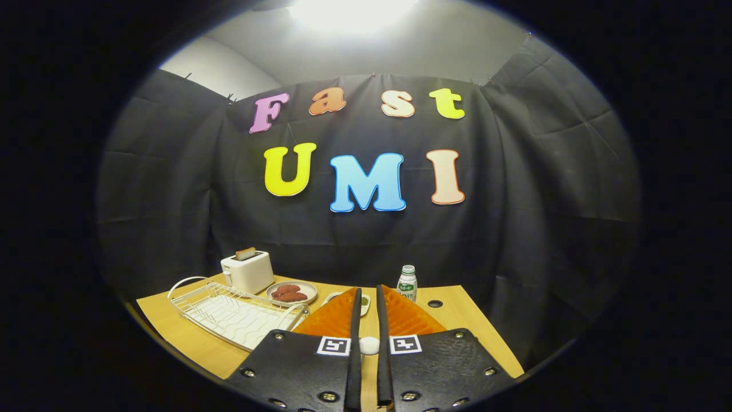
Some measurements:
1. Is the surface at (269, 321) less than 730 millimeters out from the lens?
yep
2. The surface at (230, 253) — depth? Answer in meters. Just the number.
0.85
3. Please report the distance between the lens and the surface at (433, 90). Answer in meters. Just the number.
0.81
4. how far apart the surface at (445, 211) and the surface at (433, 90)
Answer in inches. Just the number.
32
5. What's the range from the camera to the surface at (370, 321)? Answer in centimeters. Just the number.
46
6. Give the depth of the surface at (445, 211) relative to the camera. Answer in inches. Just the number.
32
